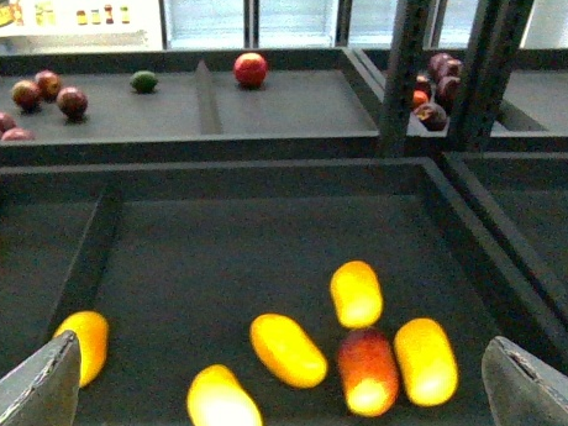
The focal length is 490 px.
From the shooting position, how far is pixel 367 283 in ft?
2.202

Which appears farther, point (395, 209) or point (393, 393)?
point (395, 209)

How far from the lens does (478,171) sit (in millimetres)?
980

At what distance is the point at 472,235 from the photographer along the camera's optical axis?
0.771 m

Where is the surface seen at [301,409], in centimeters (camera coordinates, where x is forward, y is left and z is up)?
(55.0, -2.0, -22.3)

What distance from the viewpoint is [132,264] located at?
0.772m

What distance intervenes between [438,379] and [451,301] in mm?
212

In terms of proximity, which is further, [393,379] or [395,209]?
[395,209]

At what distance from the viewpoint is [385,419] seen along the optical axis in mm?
541

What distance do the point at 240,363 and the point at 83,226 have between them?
426 millimetres

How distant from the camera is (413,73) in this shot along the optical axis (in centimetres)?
90.2

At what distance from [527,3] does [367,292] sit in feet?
1.826

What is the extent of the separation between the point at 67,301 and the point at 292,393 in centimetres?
31.7

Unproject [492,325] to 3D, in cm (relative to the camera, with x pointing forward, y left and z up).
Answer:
(68.7, -28.3, -15.4)

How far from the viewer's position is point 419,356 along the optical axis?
1.847 ft

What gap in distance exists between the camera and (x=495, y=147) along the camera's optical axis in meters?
1.025

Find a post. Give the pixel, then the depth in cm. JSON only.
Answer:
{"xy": [406, 37], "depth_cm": 86.9}

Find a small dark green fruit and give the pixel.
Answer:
(143, 80)

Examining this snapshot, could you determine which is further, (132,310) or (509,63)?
(509,63)

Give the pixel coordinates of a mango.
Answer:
(225, 415)
